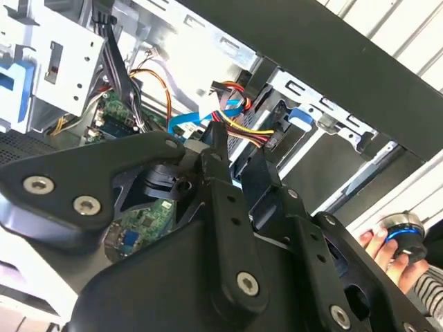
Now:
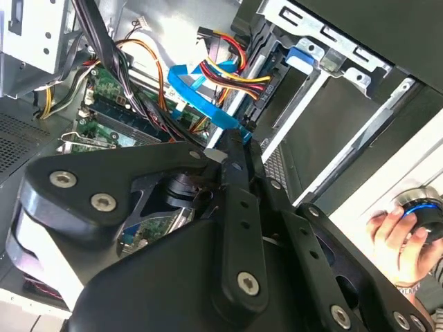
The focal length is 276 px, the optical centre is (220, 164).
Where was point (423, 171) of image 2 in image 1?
[406, 199]
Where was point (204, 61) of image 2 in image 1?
[216, 111]
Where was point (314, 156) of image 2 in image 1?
[308, 189]
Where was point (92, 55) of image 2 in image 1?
[105, 82]
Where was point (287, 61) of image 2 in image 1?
[289, 120]
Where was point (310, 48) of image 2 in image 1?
[310, 110]
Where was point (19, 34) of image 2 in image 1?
[53, 83]
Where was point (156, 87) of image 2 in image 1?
[163, 111]
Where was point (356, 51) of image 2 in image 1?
[348, 118]
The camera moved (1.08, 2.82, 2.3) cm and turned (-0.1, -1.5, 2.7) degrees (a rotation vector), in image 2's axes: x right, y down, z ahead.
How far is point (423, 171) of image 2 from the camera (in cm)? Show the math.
Same point in image 1: (406, 199)
Lens distortion: small
With the camera's turn undone = (406, 199) rotated by (0.1, 1.5, -2.7) degrees = (418, 190)
Parallax in y = 190 − 171 = 19 px
Pixels from centre = 190 − 164 = 26 px
Depth = (focal length × move down − pixels from centre × move ahead) / parallax = (276 × 2.82 − 26 × 2.3) / 19 = (778.32 − 59.8) / 19 = 718.52 / 19 = 37.8 cm
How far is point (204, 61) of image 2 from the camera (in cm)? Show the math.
Same point in image 1: (216, 111)
Lens distortion: small
With the camera's turn undone = (216, 111) rotated by (0.1, 1.5, -2.7) degrees = (221, 111)
Parallax in y = 111 − 61 = 50 px
Pixels from centre = 111 − 164 = -53 px
Depth = (focal length × move down − pixels from centre × move ahead) / parallax = (276 × 2.82 − (-53) × 2.3) / 50 = (778.32 − (-121.9)) / 50 = 900.22 / 50 = 18.0 cm
